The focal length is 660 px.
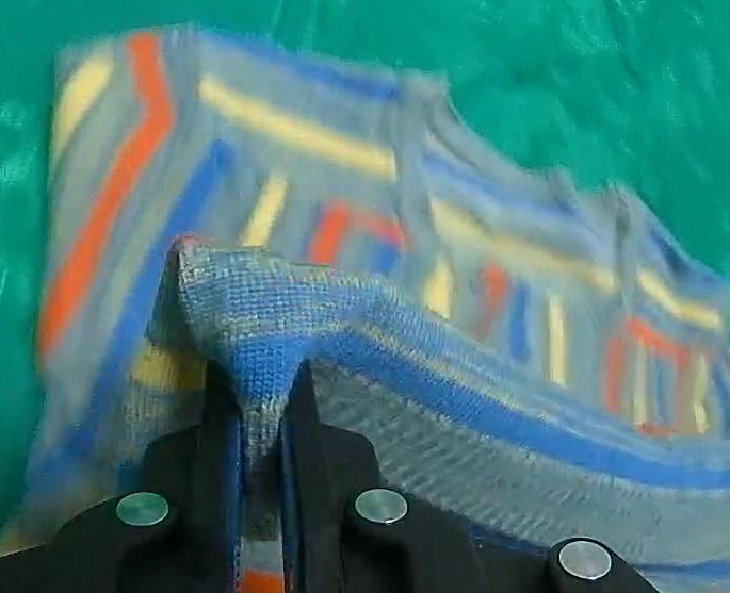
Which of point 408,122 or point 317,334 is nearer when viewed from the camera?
point 317,334

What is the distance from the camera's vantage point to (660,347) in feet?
1.113

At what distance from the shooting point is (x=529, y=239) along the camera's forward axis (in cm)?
29.6

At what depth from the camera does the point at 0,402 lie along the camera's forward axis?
0.538 ft

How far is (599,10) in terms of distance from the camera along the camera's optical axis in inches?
17.17

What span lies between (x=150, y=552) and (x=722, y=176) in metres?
0.521

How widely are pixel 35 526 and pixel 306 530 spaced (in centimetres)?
11.3

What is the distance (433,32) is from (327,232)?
0.143 meters

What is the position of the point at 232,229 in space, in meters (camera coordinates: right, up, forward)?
(-0.043, 0.022, 0.212)

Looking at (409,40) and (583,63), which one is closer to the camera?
(409,40)

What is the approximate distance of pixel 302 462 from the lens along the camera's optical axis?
0.295 ft

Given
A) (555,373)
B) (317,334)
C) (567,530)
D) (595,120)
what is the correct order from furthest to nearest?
(595,120)
(555,373)
(567,530)
(317,334)

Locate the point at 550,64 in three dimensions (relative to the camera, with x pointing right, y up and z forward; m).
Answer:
(0.115, 0.134, 0.365)

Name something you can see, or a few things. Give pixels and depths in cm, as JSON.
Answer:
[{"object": "striped sweater", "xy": [369, 196], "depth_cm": 25.1}]

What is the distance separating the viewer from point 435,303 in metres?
0.255

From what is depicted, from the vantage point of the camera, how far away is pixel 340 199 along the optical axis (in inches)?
9.57

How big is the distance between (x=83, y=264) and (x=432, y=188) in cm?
14.7

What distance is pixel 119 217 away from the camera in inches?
7.52
